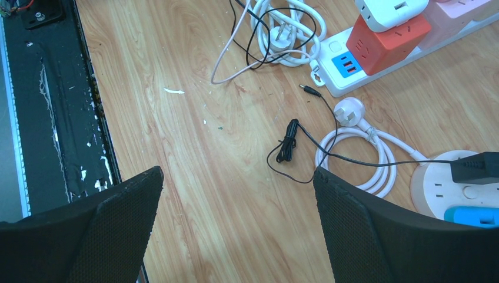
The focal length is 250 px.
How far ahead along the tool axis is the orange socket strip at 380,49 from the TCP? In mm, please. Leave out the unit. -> 185
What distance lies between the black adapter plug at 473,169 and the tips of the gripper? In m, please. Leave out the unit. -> 0.265
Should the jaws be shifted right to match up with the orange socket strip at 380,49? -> Yes
